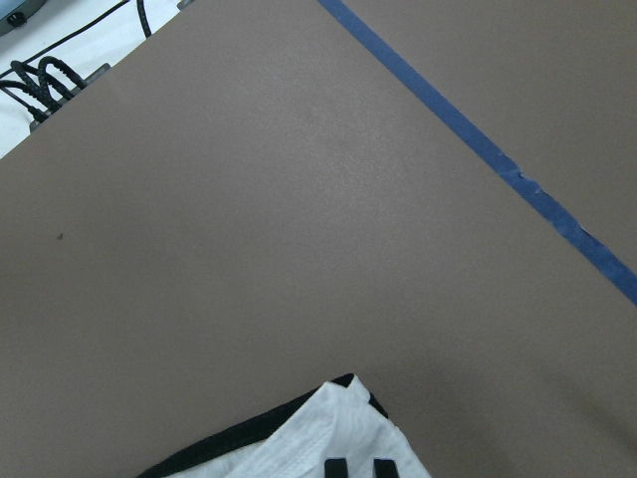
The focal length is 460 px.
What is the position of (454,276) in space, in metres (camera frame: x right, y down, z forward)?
(0.065, 0.019, 0.223)

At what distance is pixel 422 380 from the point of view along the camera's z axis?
213mm

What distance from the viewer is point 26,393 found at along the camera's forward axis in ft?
0.825

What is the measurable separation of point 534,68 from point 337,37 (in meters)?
0.112

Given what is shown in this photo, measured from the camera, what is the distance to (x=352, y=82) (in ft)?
0.869

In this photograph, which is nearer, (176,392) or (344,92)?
(176,392)

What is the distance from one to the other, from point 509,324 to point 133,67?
0.902ft

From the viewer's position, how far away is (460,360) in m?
0.212

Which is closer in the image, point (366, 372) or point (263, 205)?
point (366, 372)

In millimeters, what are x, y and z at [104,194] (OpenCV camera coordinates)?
(-131, -26, 280)

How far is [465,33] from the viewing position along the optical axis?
0.848 feet

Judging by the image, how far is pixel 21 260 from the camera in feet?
0.914

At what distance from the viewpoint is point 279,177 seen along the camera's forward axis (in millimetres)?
257

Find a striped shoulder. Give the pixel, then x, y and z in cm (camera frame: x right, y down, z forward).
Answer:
(327, 439), at (0.3, 8.1, 18.5)

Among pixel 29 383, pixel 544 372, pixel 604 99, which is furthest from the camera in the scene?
pixel 29 383

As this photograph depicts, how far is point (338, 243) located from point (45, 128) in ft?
0.711

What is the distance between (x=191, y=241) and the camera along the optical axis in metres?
0.257

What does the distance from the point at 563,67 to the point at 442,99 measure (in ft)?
0.209
